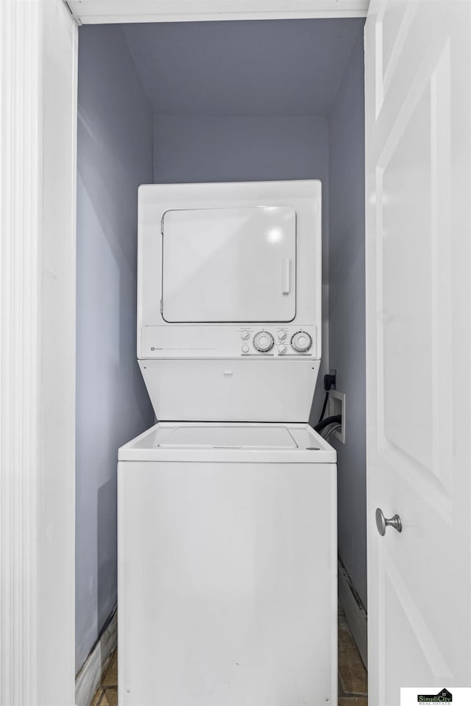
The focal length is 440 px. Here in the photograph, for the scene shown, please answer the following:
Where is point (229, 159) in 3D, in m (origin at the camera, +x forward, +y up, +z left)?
(2.53, 1.10, 0.04)

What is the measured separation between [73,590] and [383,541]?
69 centimetres

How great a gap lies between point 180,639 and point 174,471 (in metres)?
0.50

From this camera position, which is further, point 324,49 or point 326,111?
point 326,111

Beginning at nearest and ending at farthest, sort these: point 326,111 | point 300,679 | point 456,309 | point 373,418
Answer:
point 456,309 → point 373,418 → point 300,679 → point 326,111

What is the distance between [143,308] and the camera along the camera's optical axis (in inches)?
71.2

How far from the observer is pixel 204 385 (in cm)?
184

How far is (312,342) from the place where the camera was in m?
1.76

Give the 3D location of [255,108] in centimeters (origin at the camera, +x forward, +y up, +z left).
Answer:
(245, 135, -11)

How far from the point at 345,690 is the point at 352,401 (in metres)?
1.03

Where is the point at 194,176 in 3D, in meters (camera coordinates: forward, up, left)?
(2.54, 1.01, 0.23)

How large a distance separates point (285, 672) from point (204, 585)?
1.15 ft

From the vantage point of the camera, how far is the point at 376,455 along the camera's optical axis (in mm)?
948

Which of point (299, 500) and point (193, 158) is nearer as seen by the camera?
point (299, 500)

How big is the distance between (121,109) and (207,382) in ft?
3.98

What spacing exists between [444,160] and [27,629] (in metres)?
1.03

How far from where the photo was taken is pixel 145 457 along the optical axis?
1.37 m

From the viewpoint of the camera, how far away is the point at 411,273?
2.30 ft

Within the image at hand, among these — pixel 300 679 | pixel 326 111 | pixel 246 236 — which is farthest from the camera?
pixel 326 111

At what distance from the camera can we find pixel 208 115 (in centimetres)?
253

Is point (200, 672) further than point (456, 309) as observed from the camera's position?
Yes

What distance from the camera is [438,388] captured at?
0.59 meters

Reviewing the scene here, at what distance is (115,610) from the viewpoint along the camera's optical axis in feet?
5.77
